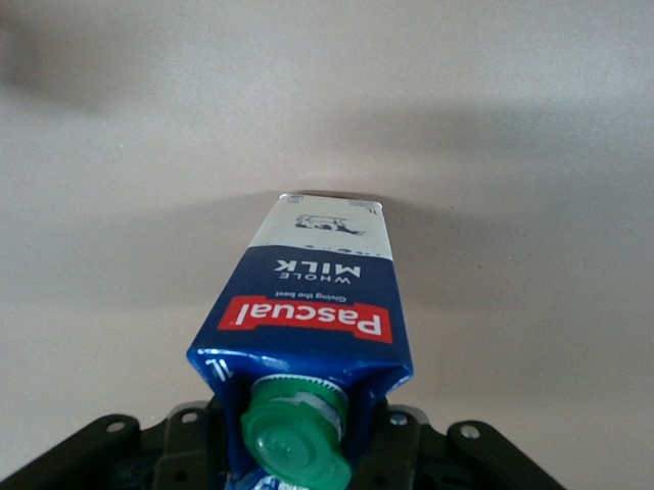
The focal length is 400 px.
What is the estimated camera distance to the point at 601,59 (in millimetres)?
282

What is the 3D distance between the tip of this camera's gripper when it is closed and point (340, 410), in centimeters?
5.1

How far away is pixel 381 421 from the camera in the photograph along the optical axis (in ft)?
0.382

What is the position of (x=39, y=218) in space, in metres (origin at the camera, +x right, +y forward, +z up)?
(-0.245, 0.330, 0.026)

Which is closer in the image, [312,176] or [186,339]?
[312,176]

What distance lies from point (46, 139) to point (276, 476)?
1.050 feet

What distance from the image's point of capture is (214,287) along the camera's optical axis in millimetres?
349

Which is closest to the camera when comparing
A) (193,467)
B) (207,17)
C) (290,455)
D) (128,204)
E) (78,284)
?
(193,467)

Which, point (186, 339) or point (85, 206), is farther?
point (186, 339)

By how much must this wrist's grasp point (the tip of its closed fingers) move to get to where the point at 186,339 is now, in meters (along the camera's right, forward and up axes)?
(-0.123, 0.203, -0.022)

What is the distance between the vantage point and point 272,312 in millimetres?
134

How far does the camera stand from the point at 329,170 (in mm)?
313

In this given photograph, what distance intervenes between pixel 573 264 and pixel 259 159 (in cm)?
27.8

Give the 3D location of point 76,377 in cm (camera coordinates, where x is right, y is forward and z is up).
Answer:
(-24.9, 38.4, -12.5)

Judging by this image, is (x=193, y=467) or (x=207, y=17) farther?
(x=207, y=17)

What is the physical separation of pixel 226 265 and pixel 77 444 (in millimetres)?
245

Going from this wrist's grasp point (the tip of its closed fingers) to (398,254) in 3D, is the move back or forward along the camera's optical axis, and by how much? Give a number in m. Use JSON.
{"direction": "forward", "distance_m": 0.171}

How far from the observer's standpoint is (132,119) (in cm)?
30.2

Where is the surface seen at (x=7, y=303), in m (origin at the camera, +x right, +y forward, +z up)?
(-0.294, 0.358, -0.050)

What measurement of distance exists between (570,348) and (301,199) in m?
0.290

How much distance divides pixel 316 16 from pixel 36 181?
257 millimetres

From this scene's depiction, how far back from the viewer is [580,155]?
0.305 meters

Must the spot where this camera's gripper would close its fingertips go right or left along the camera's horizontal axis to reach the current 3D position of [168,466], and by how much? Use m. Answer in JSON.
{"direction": "left", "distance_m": 0.026}

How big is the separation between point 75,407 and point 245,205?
282mm

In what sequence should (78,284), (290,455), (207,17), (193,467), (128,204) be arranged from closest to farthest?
(193,467)
(290,455)
(207,17)
(128,204)
(78,284)

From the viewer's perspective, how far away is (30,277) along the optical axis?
1.143 feet

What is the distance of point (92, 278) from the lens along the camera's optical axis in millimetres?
348
